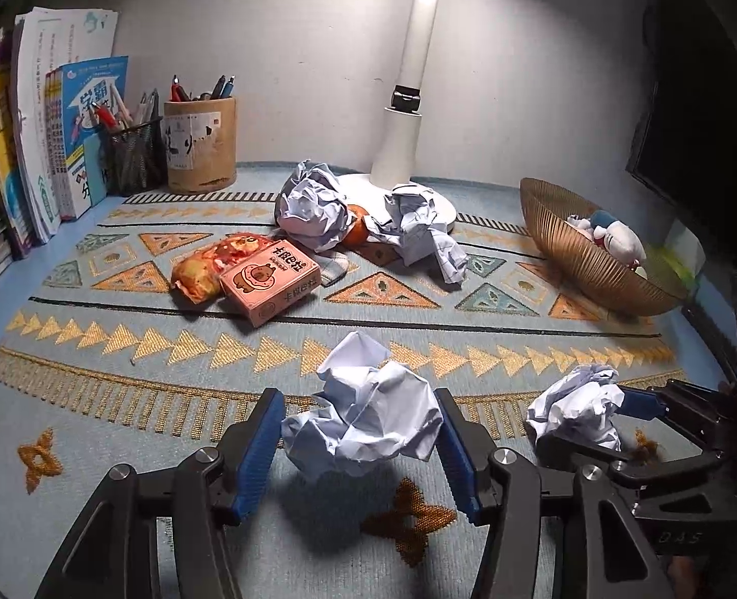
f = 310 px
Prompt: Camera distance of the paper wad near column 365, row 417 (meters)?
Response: Roughly 0.088 meters from the viewpoint.

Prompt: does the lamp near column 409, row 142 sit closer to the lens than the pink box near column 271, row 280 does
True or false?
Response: False

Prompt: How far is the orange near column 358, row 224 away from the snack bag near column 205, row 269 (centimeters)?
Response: Just about 13.0 centimeters.

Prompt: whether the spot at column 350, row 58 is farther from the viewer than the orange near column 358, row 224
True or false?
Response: True

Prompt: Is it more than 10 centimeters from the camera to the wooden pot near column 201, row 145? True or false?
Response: True

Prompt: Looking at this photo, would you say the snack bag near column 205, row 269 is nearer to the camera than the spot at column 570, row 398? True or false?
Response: False

